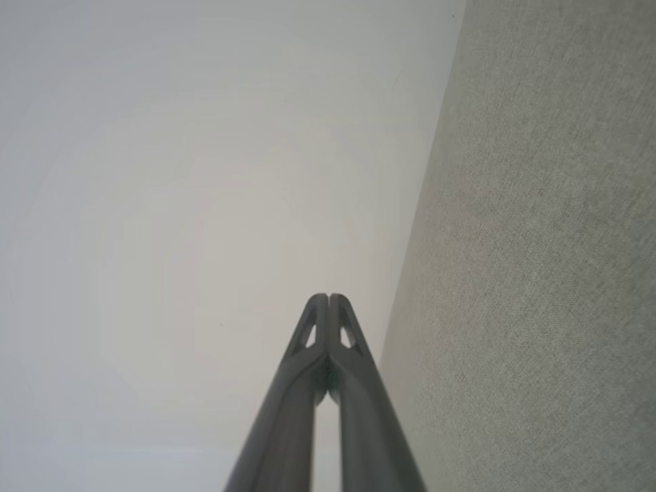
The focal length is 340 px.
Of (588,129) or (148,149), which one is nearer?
(588,129)

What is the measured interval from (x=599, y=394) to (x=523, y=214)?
3.75 inches

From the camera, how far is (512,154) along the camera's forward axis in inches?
7.99

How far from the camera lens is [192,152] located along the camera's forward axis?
488 mm

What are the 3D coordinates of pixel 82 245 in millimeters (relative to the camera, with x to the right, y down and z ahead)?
(-387, -1, 520)

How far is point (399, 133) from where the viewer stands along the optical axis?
0.507m

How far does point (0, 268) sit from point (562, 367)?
0.730 metres

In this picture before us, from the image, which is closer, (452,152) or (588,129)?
(588,129)

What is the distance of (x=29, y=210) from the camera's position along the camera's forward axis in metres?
0.484

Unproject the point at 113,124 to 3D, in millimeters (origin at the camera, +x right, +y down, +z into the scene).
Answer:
(-296, -167, 453)

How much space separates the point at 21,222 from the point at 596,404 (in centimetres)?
68.2

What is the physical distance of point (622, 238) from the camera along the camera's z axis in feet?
0.427

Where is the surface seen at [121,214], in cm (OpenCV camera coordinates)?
(-31.6, -4.8, 51.0)

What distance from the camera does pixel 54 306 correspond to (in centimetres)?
55.7

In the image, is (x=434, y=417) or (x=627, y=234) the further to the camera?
(x=434, y=417)

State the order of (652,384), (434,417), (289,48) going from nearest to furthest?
(652,384)
(434,417)
(289,48)

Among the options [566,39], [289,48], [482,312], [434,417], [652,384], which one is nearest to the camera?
[652,384]

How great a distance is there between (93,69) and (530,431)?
1.901ft

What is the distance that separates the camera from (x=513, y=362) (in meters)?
0.198

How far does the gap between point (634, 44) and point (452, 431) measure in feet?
0.927

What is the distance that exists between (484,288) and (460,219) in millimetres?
66

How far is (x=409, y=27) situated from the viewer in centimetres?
45.1

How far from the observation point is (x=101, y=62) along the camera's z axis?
41.8 cm
